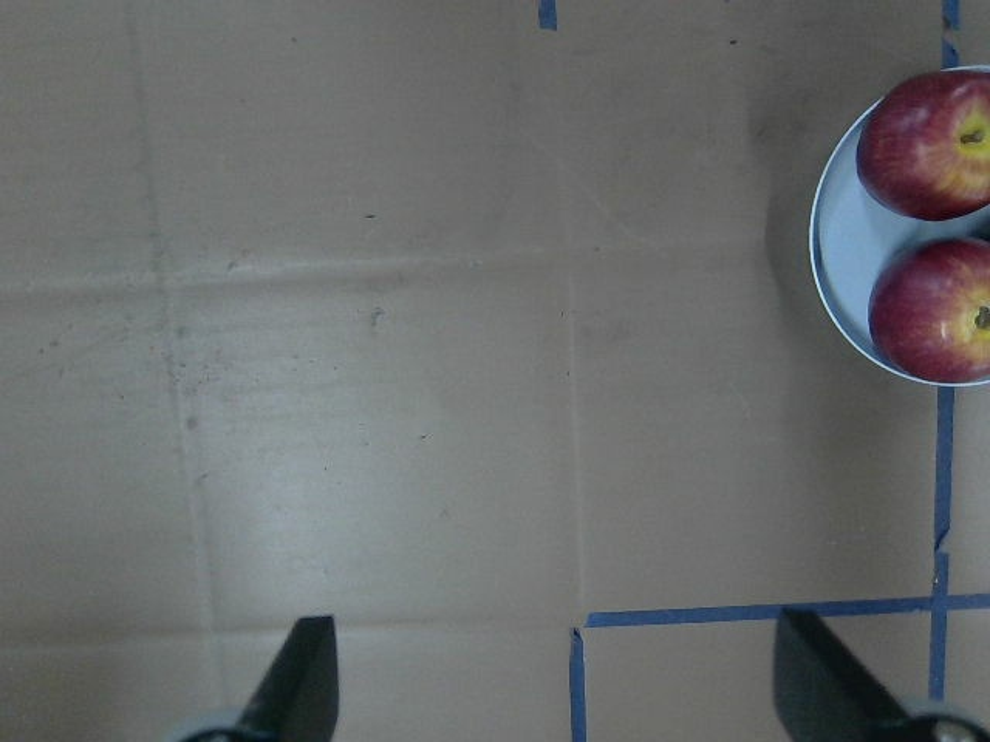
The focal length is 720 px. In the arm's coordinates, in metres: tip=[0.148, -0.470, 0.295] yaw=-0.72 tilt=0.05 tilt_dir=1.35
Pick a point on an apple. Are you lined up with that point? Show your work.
Apple: at (922, 150)
Going straight down, the gripper lands at: (531, 433)
Error right in the picture ~ 0.201 m
Error up in the picture ~ 0.152 m
Picture right, in the arm's axes = (cos(yaw), sin(yaw)) = (cos(-0.72), sin(-0.72)) = (0.752, -0.659)
Picture up, in the arm's axes = (-sin(yaw), cos(yaw)) = (0.659, 0.752)
Move = error right * picture right + error up * picture up = 0.201 * (0.752, -0.659) + 0.152 * (0.659, 0.752) = (0.251, -0.018) m
Target = tip + move = (0.148, -0.470) + (0.251, -0.018) = (0.399, -0.488) m
Distance to move = sqrt(0.251**2 + (-0.018)**2) = 0.252 m
Lined up (within 0.02 m)? 0.252 >= 0.02, so no
